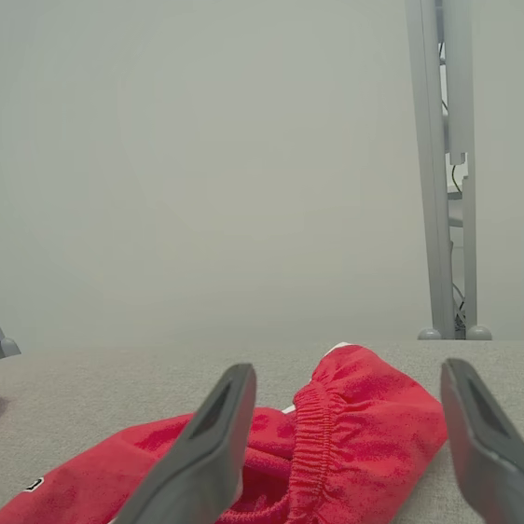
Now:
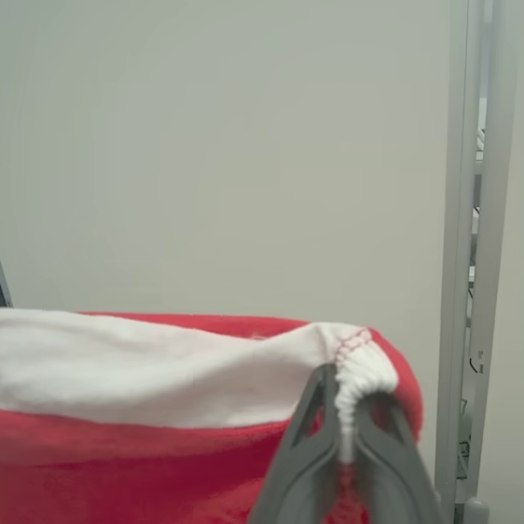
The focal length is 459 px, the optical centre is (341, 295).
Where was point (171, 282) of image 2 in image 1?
[120, 167]
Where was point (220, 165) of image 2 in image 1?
[148, 11]
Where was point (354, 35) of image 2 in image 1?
out of view
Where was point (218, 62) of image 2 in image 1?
out of view
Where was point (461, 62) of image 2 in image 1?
out of view
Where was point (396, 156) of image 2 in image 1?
out of view
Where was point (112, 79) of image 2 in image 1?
out of view
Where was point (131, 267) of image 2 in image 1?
[73, 160]
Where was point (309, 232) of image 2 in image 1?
[258, 67]
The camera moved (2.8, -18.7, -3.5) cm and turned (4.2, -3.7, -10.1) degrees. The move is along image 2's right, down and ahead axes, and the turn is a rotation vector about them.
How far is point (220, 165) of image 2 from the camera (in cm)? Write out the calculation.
Same point in image 1: (148, 11)
Lens distortion: too large to triangulate
Estimated depth ~ 70.6 cm
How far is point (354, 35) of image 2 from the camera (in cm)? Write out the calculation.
Same point in image 1: out of view, so can't triangulate
Estimated depth ~ 58.5 cm
